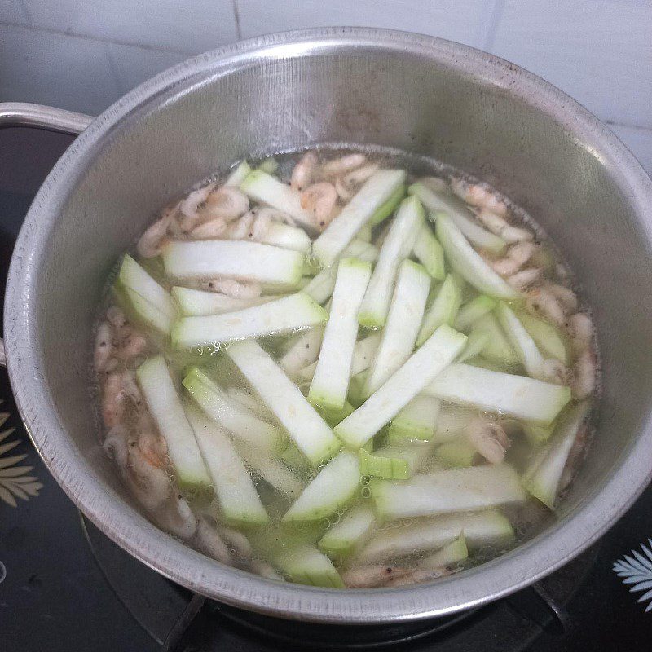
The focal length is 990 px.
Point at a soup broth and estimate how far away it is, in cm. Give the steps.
Pixel: (346, 372)
Edges: (98, 351), (591, 388)
Apparent size = sqrt((591 - 98)^2 + (388 - 351)^2) = 494 px
Actual size: about 19.5 cm
Depth = focal length * actual size / apparent size = 990 * 19.5 / 494 = 39.1 cm
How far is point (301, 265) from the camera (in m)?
0.415
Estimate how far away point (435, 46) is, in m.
0.400
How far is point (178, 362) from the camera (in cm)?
39.7
